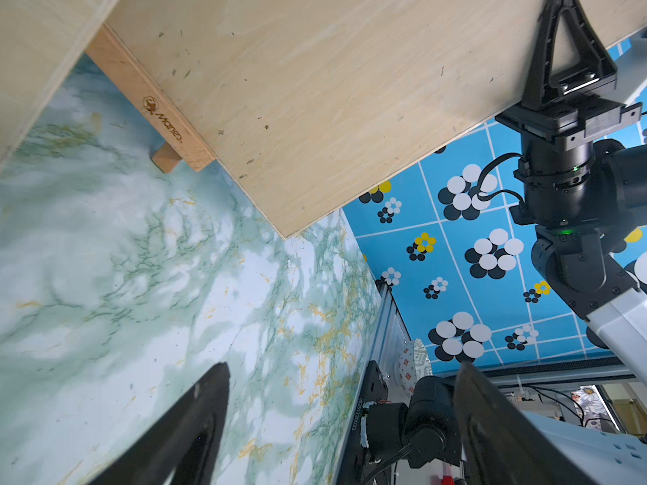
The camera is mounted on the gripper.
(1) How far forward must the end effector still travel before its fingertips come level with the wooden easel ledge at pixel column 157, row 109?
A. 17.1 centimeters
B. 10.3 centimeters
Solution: A. 17.1 centimeters
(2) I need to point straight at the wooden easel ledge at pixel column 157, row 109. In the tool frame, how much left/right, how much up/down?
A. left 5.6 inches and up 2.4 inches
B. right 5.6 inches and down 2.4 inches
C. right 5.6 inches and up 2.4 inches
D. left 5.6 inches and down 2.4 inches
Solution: A. left 5.6 inches and up 2.4 inches
